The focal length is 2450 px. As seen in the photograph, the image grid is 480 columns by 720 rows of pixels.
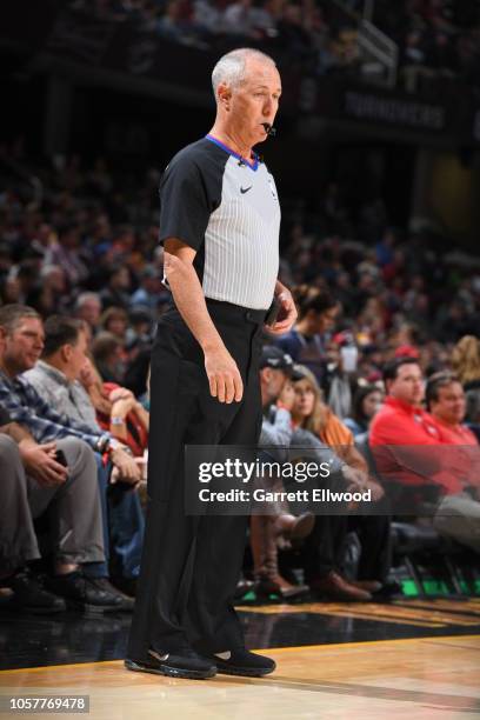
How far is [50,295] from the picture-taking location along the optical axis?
18.5m

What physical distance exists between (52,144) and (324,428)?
26.8 meters

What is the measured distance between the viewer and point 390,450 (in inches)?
313

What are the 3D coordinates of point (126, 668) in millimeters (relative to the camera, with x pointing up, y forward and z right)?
(-864, 6844, -318)

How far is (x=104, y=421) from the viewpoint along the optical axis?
11.8 metres

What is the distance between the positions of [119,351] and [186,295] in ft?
27.6

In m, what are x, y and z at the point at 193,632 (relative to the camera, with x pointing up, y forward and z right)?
(-0.76, 6.85, -0.13)

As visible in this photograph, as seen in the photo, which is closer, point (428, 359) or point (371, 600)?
point (371, 600)

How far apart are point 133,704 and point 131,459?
14.3 ft

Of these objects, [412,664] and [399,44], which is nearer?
[412,664]

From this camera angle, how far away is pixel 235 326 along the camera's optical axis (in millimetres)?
6805

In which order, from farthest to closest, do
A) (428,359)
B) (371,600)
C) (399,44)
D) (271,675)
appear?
(399,44)
(428,359)
(371,600)
(271,675)

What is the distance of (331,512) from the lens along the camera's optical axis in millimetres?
6934

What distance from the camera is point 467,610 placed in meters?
11.0

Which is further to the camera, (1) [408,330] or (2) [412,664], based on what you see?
(1) [408,330]

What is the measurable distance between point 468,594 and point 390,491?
16.4 ft

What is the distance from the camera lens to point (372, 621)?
9766mm

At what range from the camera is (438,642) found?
8539mm

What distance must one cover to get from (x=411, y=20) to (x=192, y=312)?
35772mm

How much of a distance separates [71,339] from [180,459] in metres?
3.79

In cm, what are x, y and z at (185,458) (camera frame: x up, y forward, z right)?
(-27, 671, -15)

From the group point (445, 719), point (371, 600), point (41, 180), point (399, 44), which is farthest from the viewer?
point (399, 44)

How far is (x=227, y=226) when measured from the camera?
6.76m
